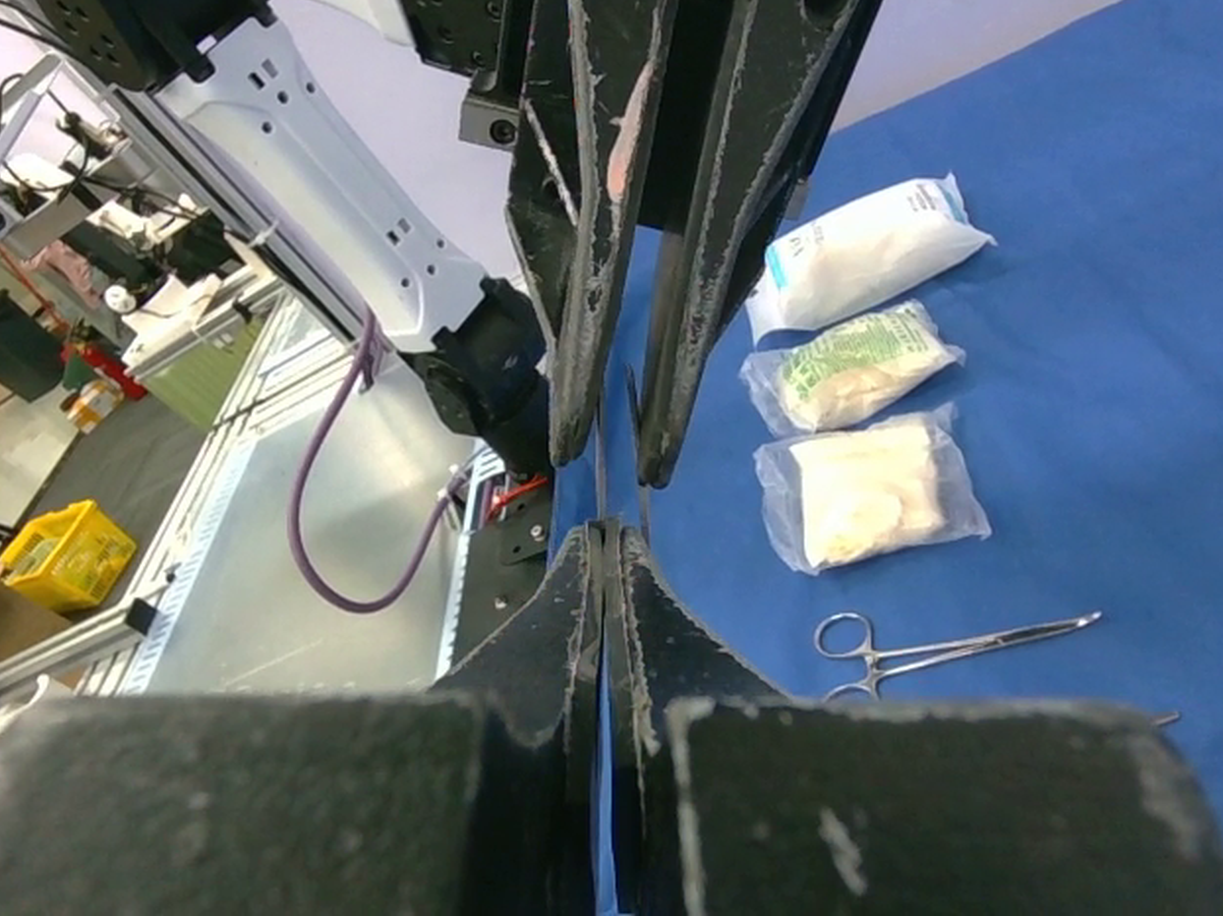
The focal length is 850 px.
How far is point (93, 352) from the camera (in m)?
4.210
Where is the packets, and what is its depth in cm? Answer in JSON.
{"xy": [864, 488], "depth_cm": 43.9}
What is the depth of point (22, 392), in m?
4.780
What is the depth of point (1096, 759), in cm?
3.2
